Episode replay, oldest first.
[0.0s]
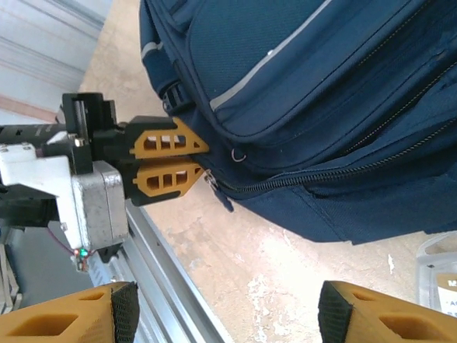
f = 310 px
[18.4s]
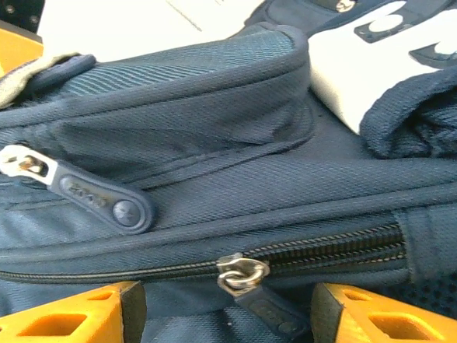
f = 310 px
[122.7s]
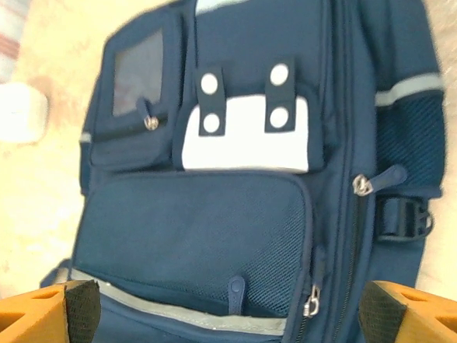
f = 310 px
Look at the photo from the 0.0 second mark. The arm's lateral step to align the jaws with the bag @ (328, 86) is 5.4 centimeters right.
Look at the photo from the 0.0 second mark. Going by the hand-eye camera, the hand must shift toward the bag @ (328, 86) up.
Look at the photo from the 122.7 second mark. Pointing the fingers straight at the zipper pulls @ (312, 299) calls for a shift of 5.0 centimeters right and 7.0 centimeters down.
